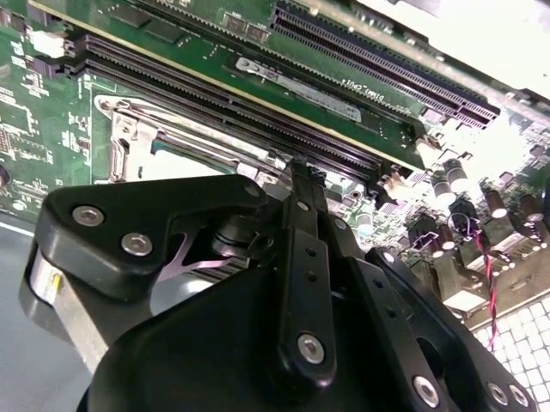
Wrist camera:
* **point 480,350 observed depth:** 8.8 cm
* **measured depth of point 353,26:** 11.4 cm
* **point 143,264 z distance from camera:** 6.8 cm
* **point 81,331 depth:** 6.8 cm
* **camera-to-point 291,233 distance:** 9.6 cm
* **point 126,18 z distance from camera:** 10.9 cm
